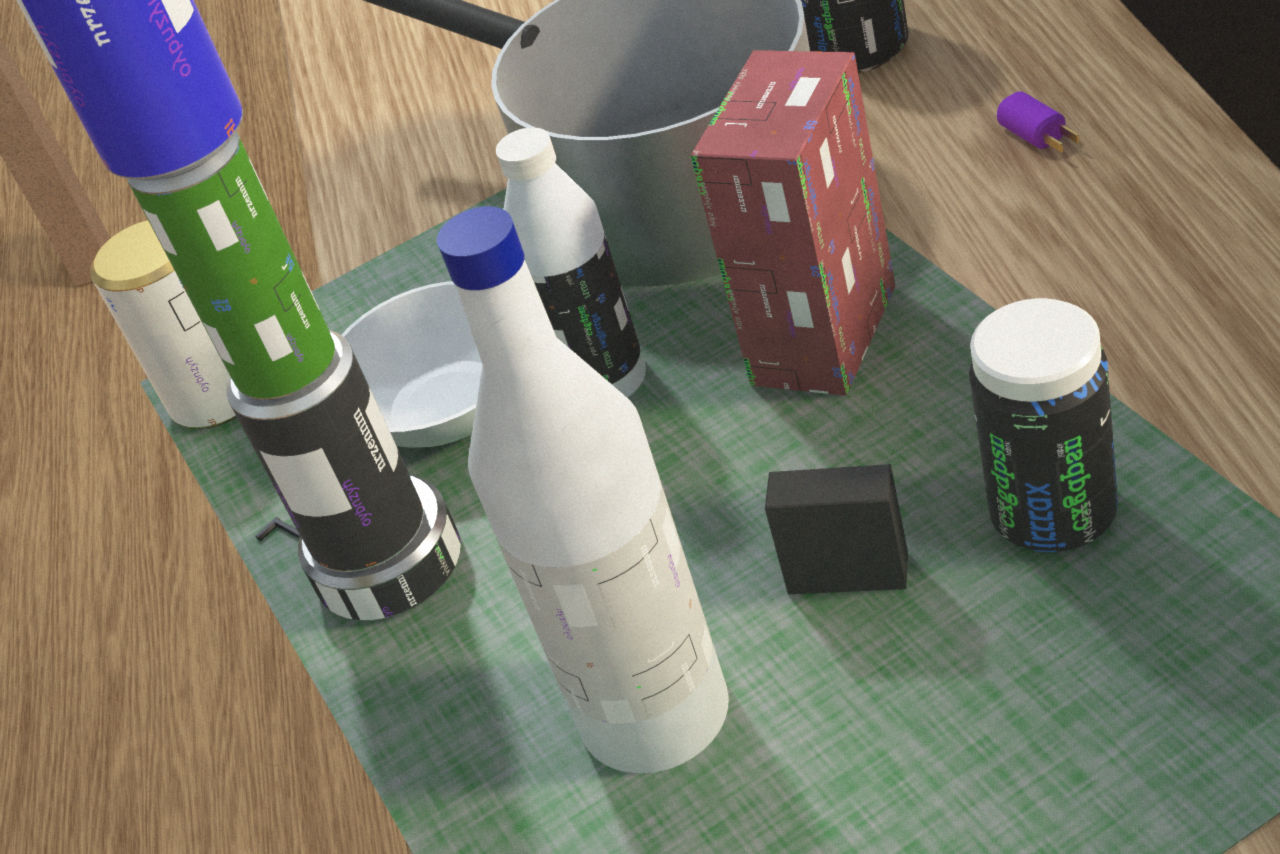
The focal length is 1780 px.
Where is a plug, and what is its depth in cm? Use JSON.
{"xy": [1034, 121], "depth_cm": 111.8}
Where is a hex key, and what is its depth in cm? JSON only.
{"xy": [275, 524], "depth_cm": 103.6}
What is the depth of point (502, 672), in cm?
91.7
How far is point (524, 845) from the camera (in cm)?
83.6
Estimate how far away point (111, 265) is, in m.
1.055
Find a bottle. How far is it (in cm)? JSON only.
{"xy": [581, 519], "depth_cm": 73.2}
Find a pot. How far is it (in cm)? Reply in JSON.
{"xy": [626, 93], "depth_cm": 123.5}
